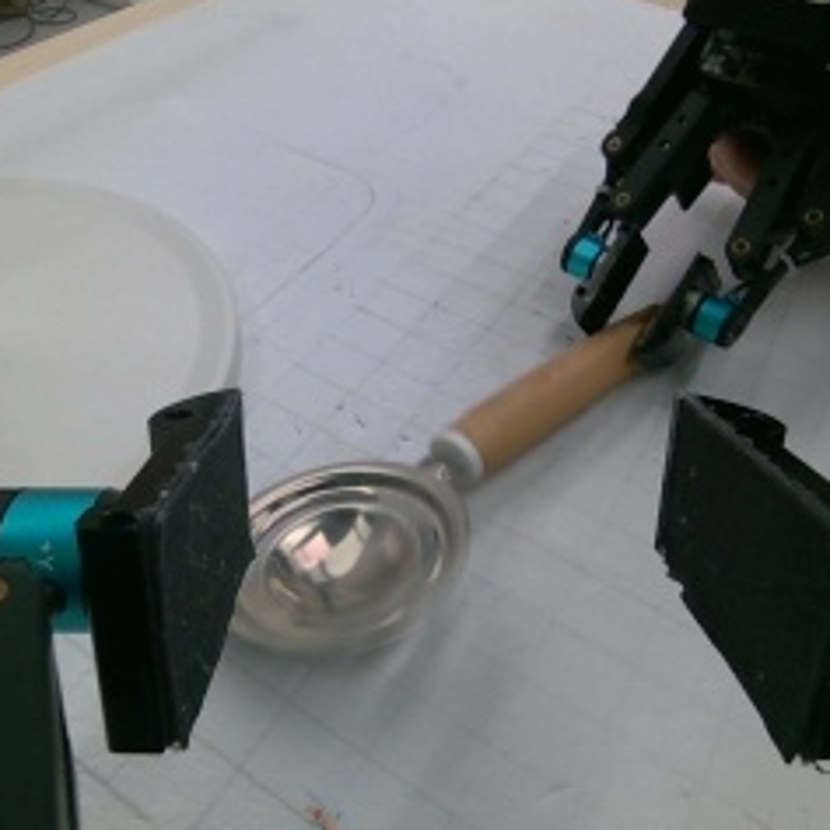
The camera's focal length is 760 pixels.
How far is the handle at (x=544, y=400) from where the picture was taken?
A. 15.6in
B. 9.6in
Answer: B
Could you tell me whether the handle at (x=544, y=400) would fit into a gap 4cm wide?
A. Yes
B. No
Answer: A
